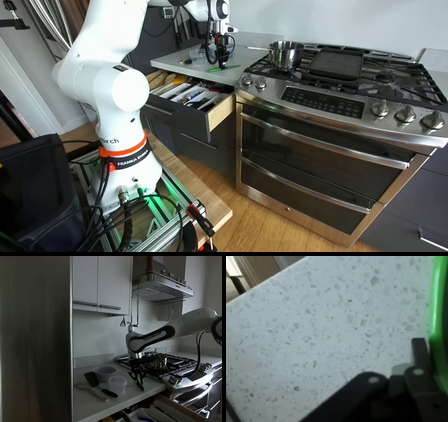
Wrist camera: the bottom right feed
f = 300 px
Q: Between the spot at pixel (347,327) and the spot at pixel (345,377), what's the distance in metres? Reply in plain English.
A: distance from the spot at pixel (347,327) to the spot at pixel (345,377) is roughly 0.033 m
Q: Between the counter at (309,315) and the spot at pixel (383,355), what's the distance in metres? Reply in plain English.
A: distance from the counter at (309,315) to the spot at pixel (383,355) is roughly 0.051 m
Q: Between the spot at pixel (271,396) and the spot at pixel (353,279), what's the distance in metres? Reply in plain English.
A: distance from the spot at pixel (271,396) to the spot at pixel (353,279) is roughly 0.098 m
